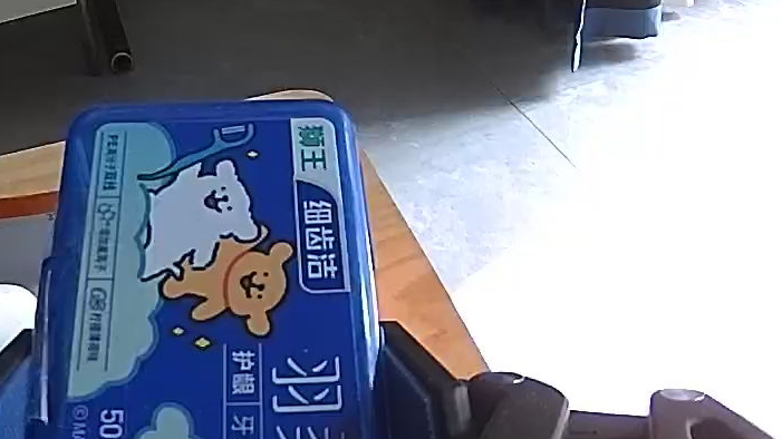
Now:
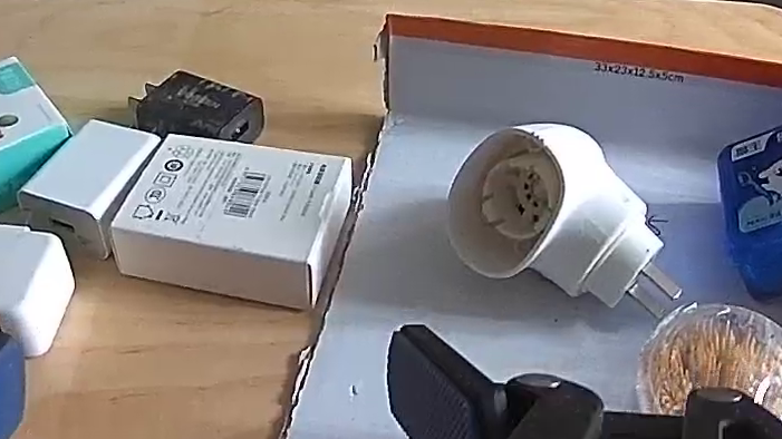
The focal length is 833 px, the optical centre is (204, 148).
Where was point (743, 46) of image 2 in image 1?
hidden
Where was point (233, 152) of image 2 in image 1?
out of view
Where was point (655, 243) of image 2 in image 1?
hidden
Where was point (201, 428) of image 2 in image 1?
out of view
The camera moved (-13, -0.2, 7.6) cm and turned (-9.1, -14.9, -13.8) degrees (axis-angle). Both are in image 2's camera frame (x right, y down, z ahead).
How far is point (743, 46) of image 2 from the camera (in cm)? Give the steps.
Same point in image 1: hidden, so can't triangulate
Estimated depth ≈ 37.2 cm
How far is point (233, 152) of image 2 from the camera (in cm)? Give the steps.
Same point in image 1: out of view, so can't triangulate
Estimated depth ≈ 31.7 cm
